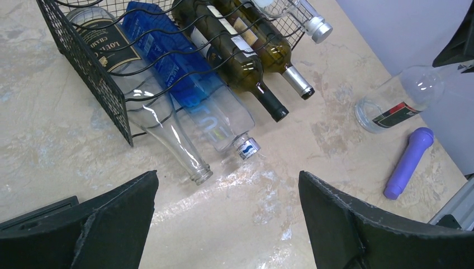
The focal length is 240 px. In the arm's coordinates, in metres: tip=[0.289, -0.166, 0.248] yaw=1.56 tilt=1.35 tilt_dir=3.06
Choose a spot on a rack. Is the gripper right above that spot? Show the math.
Rack: at (65, 28)
Going straight down, the gripper lands at: (180, 226)
Error right in the picture ≈ -0.170 m
Error up in the picture ≈ 0.187 m
Picture right, in the arm's axes = (cos(yaw), sin(yaw)) = (cos(1.56), sin(1.56)) = (0.011, 1.000)
Picture up, in the arm's axes = (-sin(yaw), cos(yaw)) = (-1.000, 0.011)
Move = error right * picture right + error up * picture up = -0.170 * (0.011, 1.000) + 0.187 * (-1.000, 0.011) = (-0.189, -0.168) m
New position = tip + move = (0.289, -0.166) + (-0.189, -0.168) = (0.100, -0.334) m
Length of the move = sqrt((-0.189)^2 + (-0.168)^2) = 0.253 m
Lined up (within 0.02 m)? 0.253 >= 0.02, so no
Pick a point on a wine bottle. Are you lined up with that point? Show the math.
Wine bottle: at (262, 33)
Going straight down, the gripper lands at: (180, 226)
Error right in the picture ≈ 0.102 m
Error up in the picture ≈ 0.344 m
Picture right, in the arm's axes = (cos(yaw), sin(yaw)) = (cos(1.56), sin(1.56)) = (0.011, 1.000)
Picture up, in the arm's axes = (-sin(yaw), cos(yaw)) = (-1.000, 0.011)
Move = error right * picture right + error up * picture up = 0.102 * (0.011, 1.000) + 0.344 * (-1.000, 0.011) = (-0.343, 0.106) m
New position = tip + move = (0.289, -0.166) + (-0.343, 0.106) = (-0.054, -0.060) m
Length of the move = sqrt((-0.343)^2 + 0.106^2) = 0.359 m
Lined up (within 0.02 m)? 0.359 >= 0.02, so no
